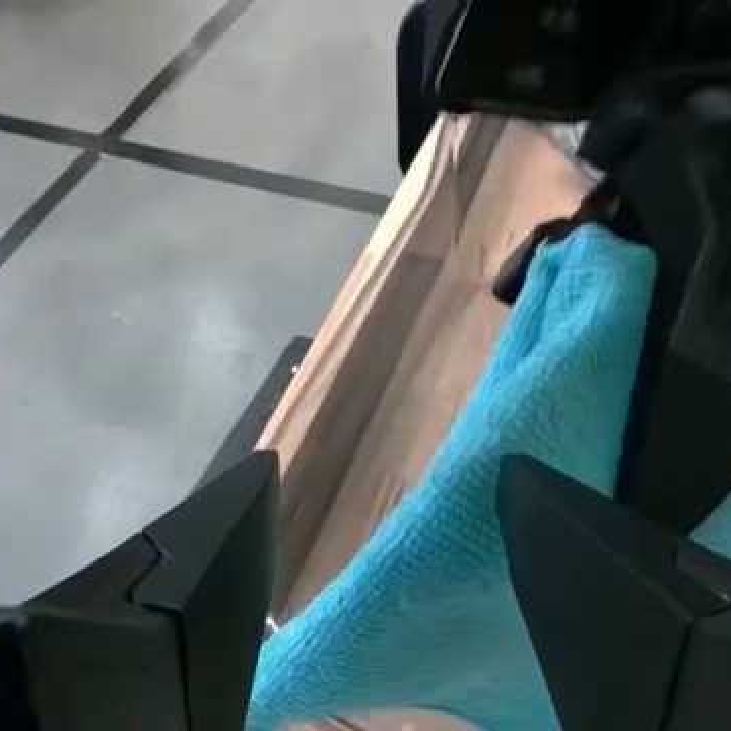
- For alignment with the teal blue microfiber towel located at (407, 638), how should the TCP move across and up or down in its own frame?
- It's 0.2 centimetres right and 3.7 centimetres down in the gripper's frame.
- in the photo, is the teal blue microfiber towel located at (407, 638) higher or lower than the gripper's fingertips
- The teal blue microfiber towel located at (407, 638) is lower in the photo.
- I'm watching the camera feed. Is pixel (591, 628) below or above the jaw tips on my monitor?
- Pixel (591, 628) appears below the jaw tips in the 2D image.
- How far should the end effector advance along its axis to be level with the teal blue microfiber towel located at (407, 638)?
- 0.6 centimetres ahead.
